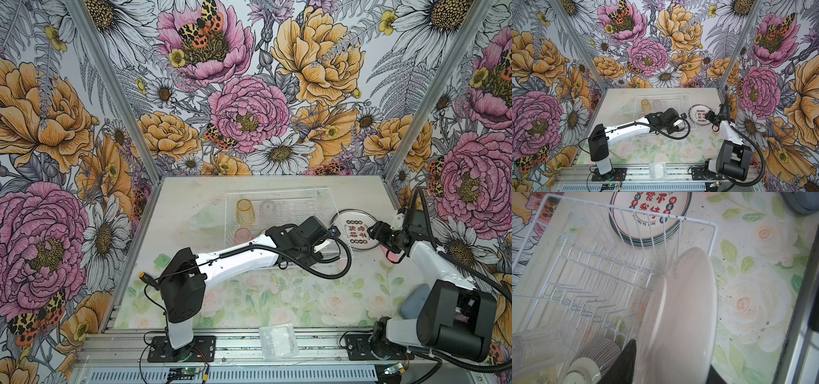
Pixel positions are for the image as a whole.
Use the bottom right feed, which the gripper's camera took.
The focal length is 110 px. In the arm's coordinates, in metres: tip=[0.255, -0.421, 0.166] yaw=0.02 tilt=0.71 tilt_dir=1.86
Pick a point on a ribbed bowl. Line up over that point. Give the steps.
Ribbed bowl: pixel (598, 351)
Going straight down, the gripper lands at: (675, 324)
Error right in the picture ≈ -0.138 m
Error up in the picture ≈ -0.042 m
Picture right, in the arm's axes = (cos(yaw), sin(yaw)) = (cos(0.02), sin(0.02)) = (1.000, 0.020)
Picture up, in the arm's axes = (-sin(yaw), cos(yaw)) = (-0.020, 1.000)
Move = error right × picture right + error up × picture up = -0.138 × (1.000, 0.020) + (-0.042) × (-0.020, 1.000) = (-0.137, -0.045) m
New position = tip + move = (0.255, -0.421) + (-0.137, -0.045) = (0.118, -0.466) m
Distance to move = √((-0.137)² + (-0.045)²) = 0.144 m
Lined up already (within 0.02 m)? 0.144 ≥ 0.02, so no
